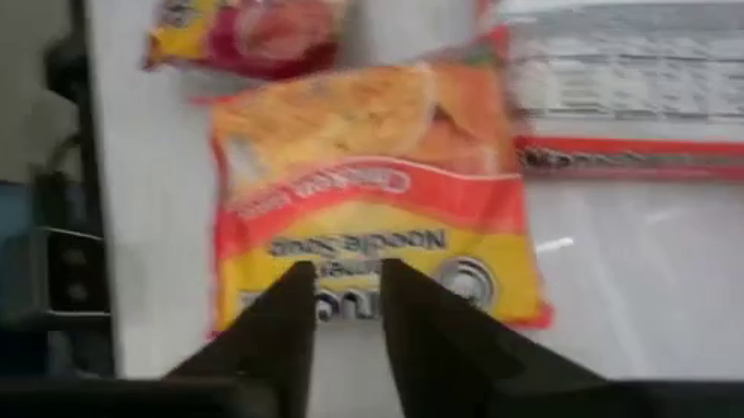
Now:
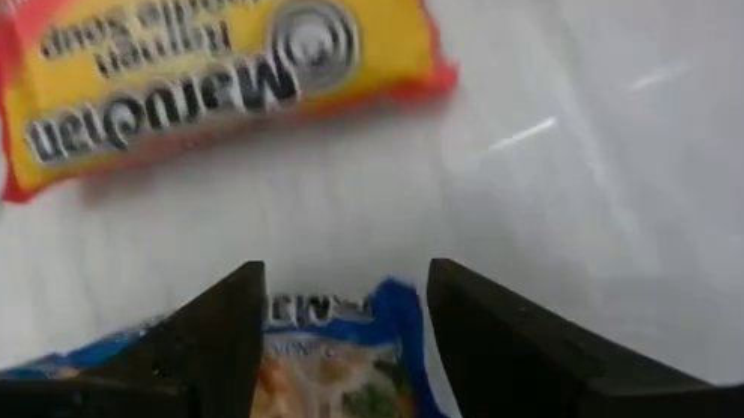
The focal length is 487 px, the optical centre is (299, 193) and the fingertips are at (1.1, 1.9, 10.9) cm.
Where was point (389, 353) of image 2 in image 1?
out of view
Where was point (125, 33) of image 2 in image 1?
[333, 252]
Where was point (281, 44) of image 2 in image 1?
[445, 284]
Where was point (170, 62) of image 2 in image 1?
[363, 278]
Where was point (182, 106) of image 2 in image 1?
[367, 310]
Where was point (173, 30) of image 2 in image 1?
[368, 258]
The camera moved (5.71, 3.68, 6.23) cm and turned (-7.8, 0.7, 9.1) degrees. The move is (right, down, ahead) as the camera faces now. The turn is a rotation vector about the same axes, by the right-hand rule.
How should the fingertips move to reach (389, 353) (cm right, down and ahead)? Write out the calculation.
In image 1: out of view, so can't triangulate
Depth ≈ 10.1 cm
Right of the camera = (x - centre x) * depth / focal length = (389 - 299) * 10.1 / 487 = 1.9 cm
Down from the camera = (y - centre y) * depth / focal length = (353 - 193) * 10.1 / 487 = 3.3 cm
Offset = (right, down, depth) - fingertips = (1.9, 3.3, 10.1) - (1.1, 1.9, 10.9) = (0.8, 1.4, -0.8) cm
If I closed now, would that point be between the fingertips? maybe
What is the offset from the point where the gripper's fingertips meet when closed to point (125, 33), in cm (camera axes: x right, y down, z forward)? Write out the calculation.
In image 1: (333, 252)
Lens distortion: small
Corrected for the turn = (333, 252) rotated by (7.8, -0.7, -9.1) degrees = (330, 180)
Disparity in x = 330 - 125 = 205 px
Pixels from centre = 330 - 299 = 31 px
Depth = (focal length * move right - pixels from centre * move ahead) / disparity = (487 * 5.71 - 31 * 6.23) / 205 = (2780.77 - 193.13) / 205 = 2587.64 / 205 = 12.6 cm
Right of the camera = (x - centre x) * depth / focal length = (125 - 299) * 12.6 / 487 = -4.5 cm
Down from the camera = (y - centre y) * depth / focal length = (33 - 193) * 12.6 / 487 = -4.1 cm
Offset = (right, down, depth) - fingertips = (-4.5, -4.1, 12.6) - (1.1, 1.9, 10.9) = (-5.6, -6.0, 1.7) cm
If I closed now, would that point be between the fingertips? no
